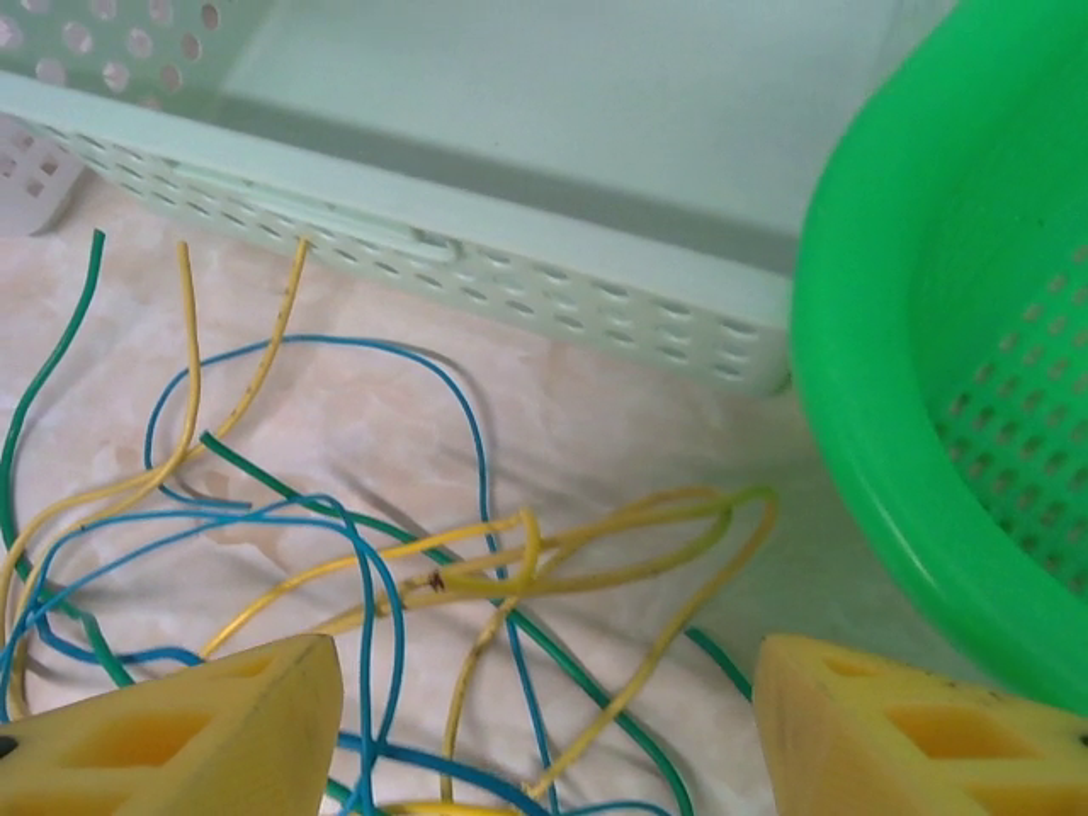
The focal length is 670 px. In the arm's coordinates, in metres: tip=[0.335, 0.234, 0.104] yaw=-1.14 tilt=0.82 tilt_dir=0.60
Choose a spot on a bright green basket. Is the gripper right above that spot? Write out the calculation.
Bright green basket: at (973, 526)
Spot straight below the gripper: (606, 664)
Offset right in the picture ≈ 0.057 m
Offset up in the picture ≈ 0.017 m
Picture right, in the arm's axes = (cos(yaw), sin(yaw)) = (cos(-1.14), sin(-1.14)) = (0.418, -0.909)
Picture up, in the arm's axes = (-sin(yaw), cos(yaw)) = (0.909, 0.418)
Move = offset right × picture right + offset up × picture up = 0.057 × (0.418, -0.909) + 0.017 × (0.909, 0.418) = (0.039, -0.045) m
New position = tip + move = (0.335, 0.234) + (0.039, -0.045) = (0.374, 0.189) m
Length of the move = √(0.039² + (-0.045)²) = 0.060 m
Lined up (within 0.02 m)? 0.060 ≥ 0.02, so no
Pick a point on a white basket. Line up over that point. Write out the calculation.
White basket: at (580, 170)
Spot straight below the gripper: (606, 664)
Offset right in the picture ≈ -0.002 m
Offset up in the picture ≈ 0.157 m
Picture right, in the arm's axes = (cos(yaw), sin(yaw)) = (cos(-1.14), sin(-1.14)) = (0.418, -0.909)
Picture up, in the arm's axes = (-sin(yaw), cos(yaw)) = (0.909, 0.418)
Move = offset right × picture right + offset up × picture up = -0.002 × (0.418, -0.909) + 0.157 × (0.909, 0.418) = (0.142, 0.067) m
New position = tip + move = (0.335, 0.234) + (0.142, 0.067) = (0.477, 0.301) m
Length of the move = √(0.142² + 0.067²) = 0.157 m
Lined up already (within 0.02 m)? 0.157 ≥ 0.02, so no
